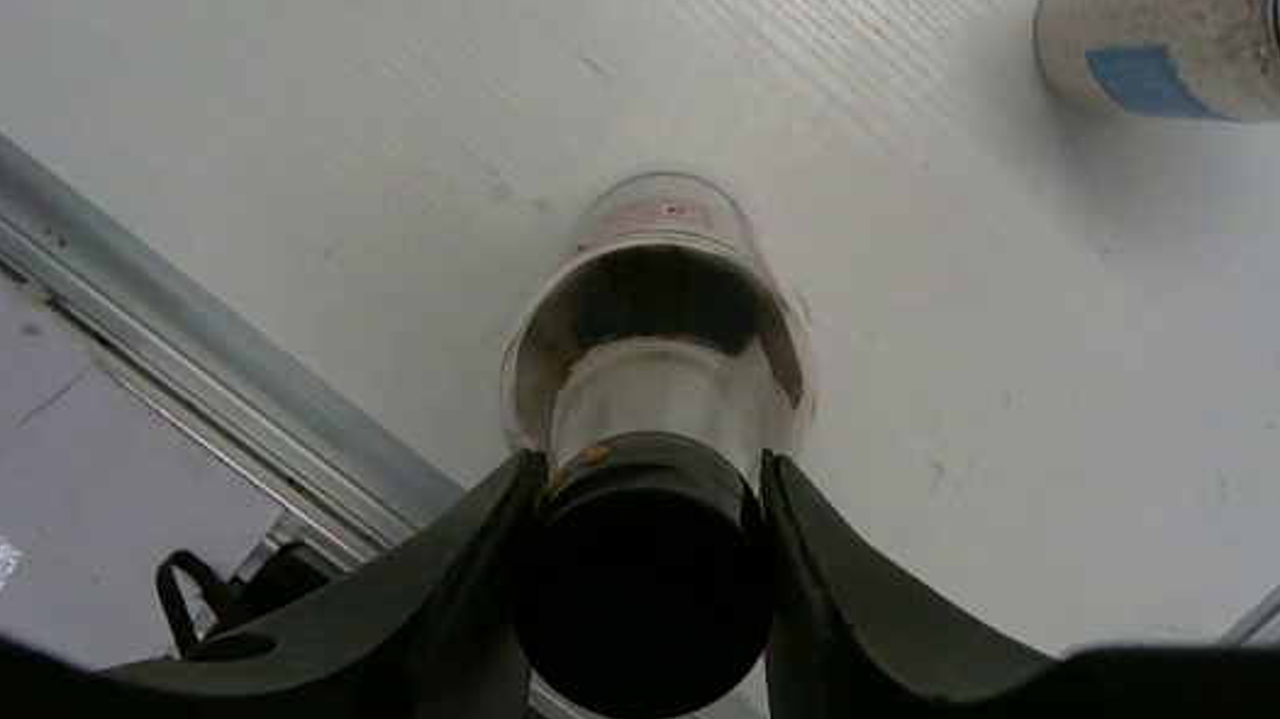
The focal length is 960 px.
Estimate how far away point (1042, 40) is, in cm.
32.7
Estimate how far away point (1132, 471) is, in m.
0.379
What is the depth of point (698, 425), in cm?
14.2
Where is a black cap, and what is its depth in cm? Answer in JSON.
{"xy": [649, 569], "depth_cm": 11.4}
